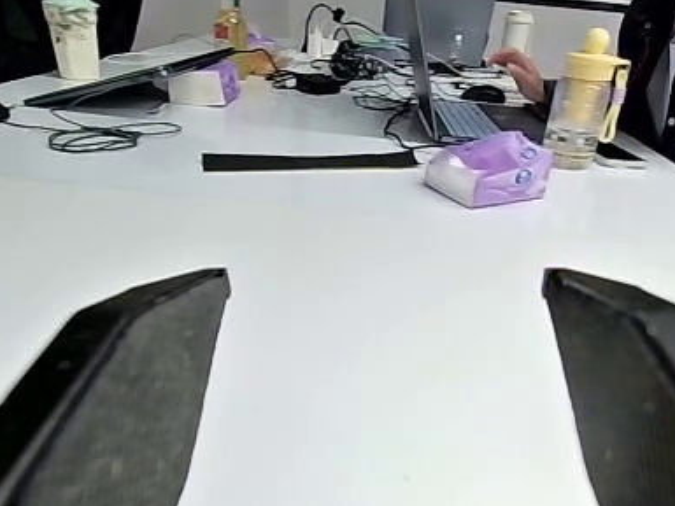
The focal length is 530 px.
<question>Checking: how far is the spot at pixel [283, 209] from my camera right now in metres? Just the number.</question>
<answer>0.547</answer>
<question>Checking: how far is the spot at pixel [297, 214] from my camera right now in metres? Just the number.</question>
<answer>0.539</answer>
<question>Checking: how far is the spot at pixel [316, 300] from my camera right now in metres? Just the number.</question>
<answer>0.396</answer>
<question>Checking: how far is the spot at pixel [670, 114] from my camera right now in metres? Just the number.</question>
<answer>0.798</answer>
<question>Checking: how far is the spot at pixel [411, 480] from my camera right now in metres? Just the number.</question>
<answer>0.255</answer>
